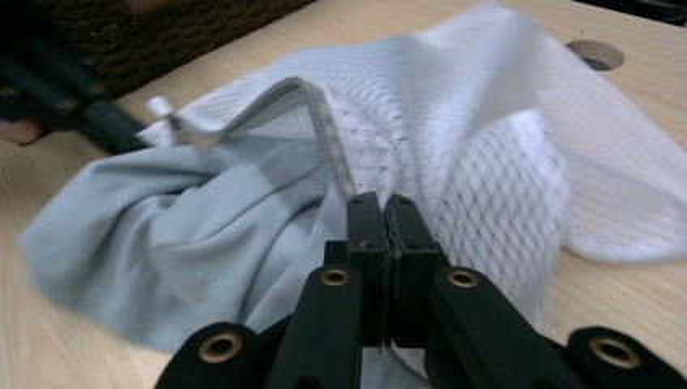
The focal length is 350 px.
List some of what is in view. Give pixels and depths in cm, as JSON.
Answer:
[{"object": "zipper track", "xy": [328, 135], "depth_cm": 14.1}]

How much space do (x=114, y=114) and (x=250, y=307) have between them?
0.464 ft

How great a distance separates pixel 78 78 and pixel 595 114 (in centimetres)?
31.7

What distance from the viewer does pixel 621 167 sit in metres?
0.21

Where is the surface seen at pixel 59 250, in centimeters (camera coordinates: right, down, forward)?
(-14.3, 2.8, 17.6)

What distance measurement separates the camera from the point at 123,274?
0.18m

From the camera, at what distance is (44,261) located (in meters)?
0.18

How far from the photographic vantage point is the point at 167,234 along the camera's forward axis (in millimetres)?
181

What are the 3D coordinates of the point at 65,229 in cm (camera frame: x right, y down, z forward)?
(-14.0, 1.8, 17.7)

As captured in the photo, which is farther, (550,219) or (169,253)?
(169,253)

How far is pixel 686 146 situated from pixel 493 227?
212 millimetres

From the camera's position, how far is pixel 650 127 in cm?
22.1

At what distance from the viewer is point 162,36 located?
1.114 feet

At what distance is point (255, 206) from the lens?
0.19m

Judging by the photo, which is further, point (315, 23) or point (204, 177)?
point (315, 23)

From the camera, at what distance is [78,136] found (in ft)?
1.04

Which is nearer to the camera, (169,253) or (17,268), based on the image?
(169,253)

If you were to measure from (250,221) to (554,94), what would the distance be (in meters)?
0.21
